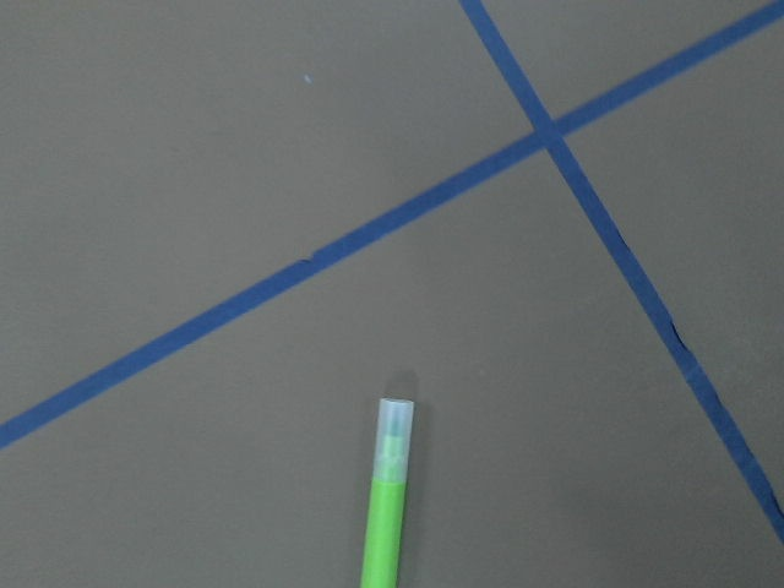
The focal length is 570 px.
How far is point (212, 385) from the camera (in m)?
0.269
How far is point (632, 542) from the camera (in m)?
0.271
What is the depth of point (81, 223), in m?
0.272
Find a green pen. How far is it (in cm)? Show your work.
Pixel: (396, 413)
Edges: (371, 492), (404, 495)
Size in the image = sqrt((404 - 371)^2 + (495 - 492)^2) = 33 px
Physical size: about 1.5 cm
Distance from the camera = focal length * physical size / size in the image = 570 * 1.5 / 33 = 25.9 cm
